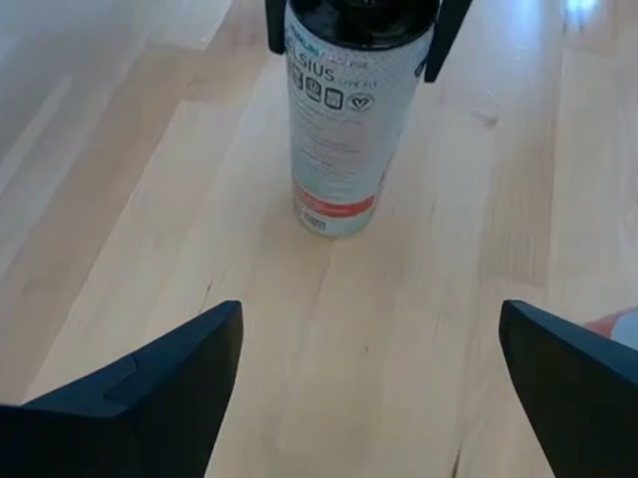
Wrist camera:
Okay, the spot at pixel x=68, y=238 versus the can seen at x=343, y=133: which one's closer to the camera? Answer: can seen at x=343, y=133
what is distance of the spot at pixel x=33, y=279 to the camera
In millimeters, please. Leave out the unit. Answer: 263
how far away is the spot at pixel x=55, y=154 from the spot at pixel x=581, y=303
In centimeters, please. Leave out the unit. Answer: 36.7
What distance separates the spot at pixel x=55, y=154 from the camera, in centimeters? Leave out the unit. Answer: 29.8
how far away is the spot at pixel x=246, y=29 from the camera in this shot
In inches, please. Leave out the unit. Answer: 13.9
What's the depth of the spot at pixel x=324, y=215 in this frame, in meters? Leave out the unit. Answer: 0.253
